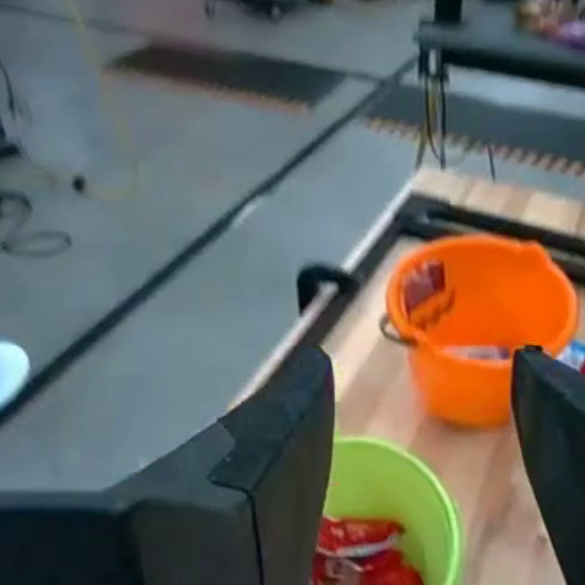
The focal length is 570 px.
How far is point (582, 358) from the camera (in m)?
0.606
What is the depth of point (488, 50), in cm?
94.5
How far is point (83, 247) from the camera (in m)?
2.145
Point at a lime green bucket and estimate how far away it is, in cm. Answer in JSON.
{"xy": [386, 487], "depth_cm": 43.5}
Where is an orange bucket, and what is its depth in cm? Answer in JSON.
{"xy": [480, 288], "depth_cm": 59.3}
